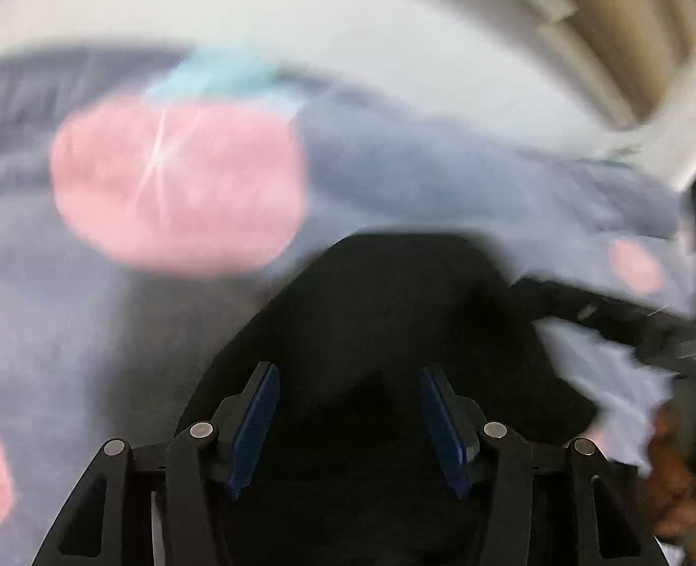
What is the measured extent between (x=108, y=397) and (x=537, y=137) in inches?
22.95

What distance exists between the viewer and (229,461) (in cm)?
6.4

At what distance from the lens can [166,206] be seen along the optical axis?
0.480 ft

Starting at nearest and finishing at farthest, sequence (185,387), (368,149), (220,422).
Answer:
(220,422)
(185,387)
(368,149)

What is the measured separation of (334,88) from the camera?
23.6 centimetres

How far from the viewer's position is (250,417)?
81mm

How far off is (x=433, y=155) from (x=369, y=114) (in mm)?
65

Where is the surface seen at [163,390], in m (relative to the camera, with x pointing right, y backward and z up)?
(-0.081, -0.115, -0.046)

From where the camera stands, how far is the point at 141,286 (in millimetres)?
128

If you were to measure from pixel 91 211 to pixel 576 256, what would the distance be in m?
0.437

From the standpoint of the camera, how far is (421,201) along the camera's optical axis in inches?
9.28

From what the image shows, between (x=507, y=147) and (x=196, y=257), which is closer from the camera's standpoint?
(x=196, y=257)

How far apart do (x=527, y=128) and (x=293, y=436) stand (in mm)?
503

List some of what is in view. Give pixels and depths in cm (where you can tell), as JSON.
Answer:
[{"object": "black cloth", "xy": [384, 305]}, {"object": "large blue-grey fleece garment", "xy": [103, 320], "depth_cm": 11.3}]

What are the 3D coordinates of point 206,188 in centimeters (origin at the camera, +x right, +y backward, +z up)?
(-8.0, -16.0, 5.3)

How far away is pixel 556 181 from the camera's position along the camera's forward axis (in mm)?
349

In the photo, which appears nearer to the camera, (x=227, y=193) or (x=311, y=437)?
(x=311, y=437)

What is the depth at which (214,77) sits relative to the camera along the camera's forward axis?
18.5 cm
